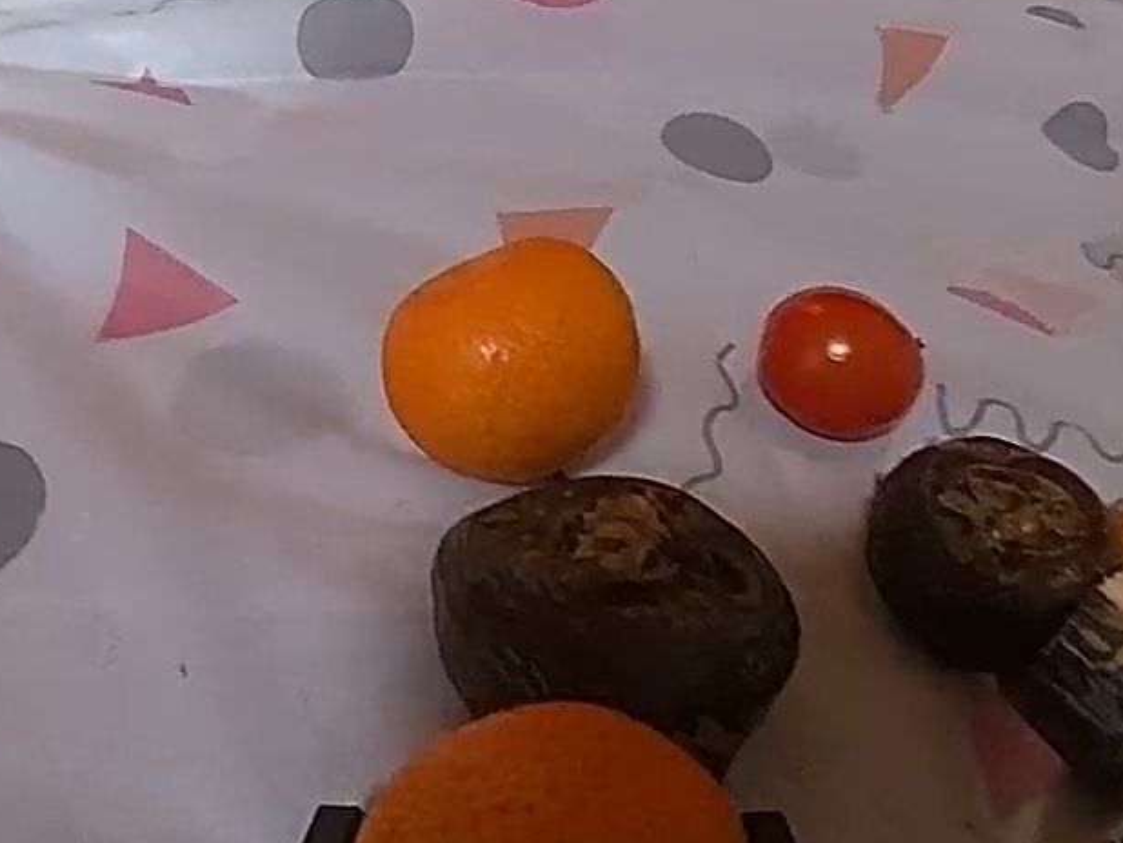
Quick check: the red tomato wider than 1 cm? True or false?
=> True.
